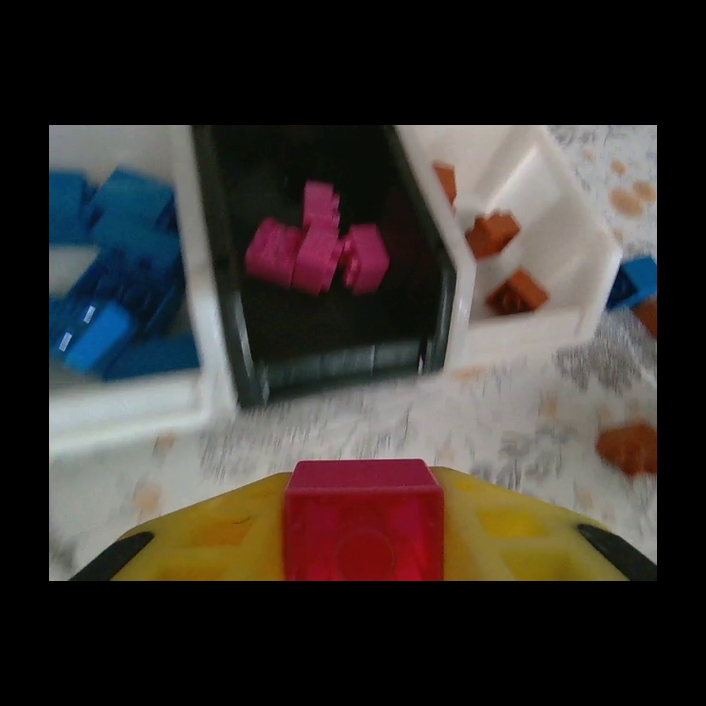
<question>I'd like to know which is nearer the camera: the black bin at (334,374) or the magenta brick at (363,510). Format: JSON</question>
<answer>{"value": "magenta brick"}</answer>
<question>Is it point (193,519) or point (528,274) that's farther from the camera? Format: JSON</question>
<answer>{"value": "point (528,274)"}</answer>
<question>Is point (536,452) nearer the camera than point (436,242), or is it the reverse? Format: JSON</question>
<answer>{"value": "point (436,242)"}</answer>
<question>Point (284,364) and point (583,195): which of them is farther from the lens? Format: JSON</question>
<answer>{"value": "point (583,195)"}</answer>
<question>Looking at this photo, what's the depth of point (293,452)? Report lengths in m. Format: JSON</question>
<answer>{"value_m": 0.217}</answer>
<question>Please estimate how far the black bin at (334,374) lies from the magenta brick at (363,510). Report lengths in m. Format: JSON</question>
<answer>{"value_m": 0.133}</answer>
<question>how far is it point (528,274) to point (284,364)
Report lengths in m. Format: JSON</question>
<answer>{"value_m": 0.189}</answer>
